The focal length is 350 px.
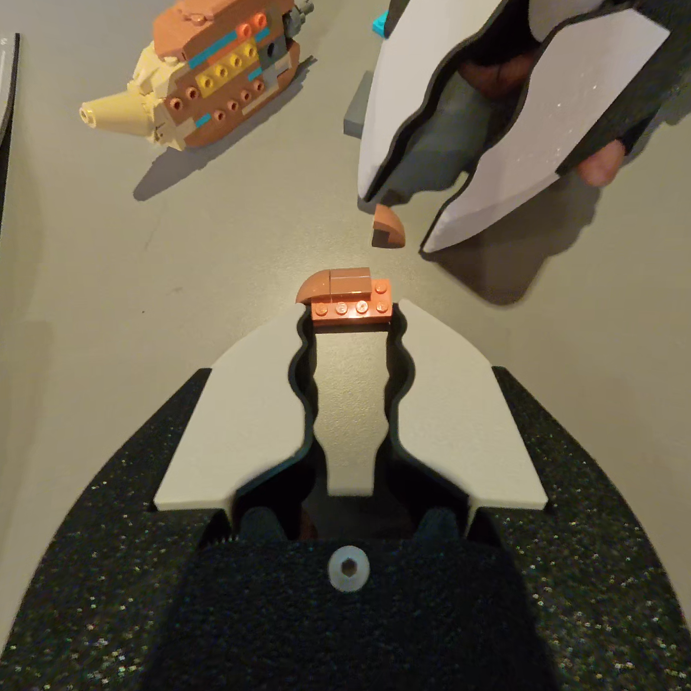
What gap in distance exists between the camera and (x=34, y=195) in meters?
0.159

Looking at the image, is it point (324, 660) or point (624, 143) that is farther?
point (624, 143)

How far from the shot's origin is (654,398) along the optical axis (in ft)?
0.476

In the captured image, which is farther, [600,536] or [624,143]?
[624,143]

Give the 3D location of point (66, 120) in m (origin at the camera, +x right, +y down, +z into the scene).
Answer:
(-0.135, -0.110, 0.168)

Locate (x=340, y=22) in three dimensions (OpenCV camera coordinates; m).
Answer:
(-0.003, -0.179, 0.184)

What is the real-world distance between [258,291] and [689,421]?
0.190 metres

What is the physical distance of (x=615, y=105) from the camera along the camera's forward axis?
0.101 meters

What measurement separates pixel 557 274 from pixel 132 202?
198 millimetres

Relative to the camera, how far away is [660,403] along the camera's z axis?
14.5cm

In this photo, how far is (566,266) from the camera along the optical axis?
0.515ft

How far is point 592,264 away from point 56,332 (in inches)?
9.30

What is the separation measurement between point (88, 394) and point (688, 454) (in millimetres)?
243

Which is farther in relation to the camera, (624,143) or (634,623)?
(624,143)

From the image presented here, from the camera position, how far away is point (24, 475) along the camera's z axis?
0.135 meters

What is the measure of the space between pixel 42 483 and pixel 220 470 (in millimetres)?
113

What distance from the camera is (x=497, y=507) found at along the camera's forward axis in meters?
0.063

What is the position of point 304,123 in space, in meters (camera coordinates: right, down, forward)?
(-0.020, -0.112, 0.170)

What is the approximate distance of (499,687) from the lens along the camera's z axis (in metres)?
0.041

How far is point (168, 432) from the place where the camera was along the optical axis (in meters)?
0.077

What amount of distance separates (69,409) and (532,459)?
162 millimetres
